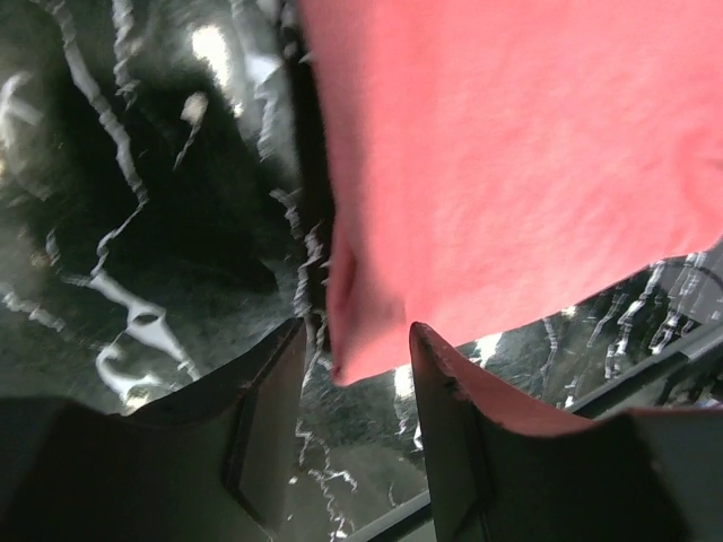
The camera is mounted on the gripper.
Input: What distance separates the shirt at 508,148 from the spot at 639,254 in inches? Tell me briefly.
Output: 4.8 inches
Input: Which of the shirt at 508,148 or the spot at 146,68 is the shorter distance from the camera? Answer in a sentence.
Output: The closer one is the spot at 146,68.
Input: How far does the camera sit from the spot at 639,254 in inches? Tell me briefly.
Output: Looks like 8.9 inches.
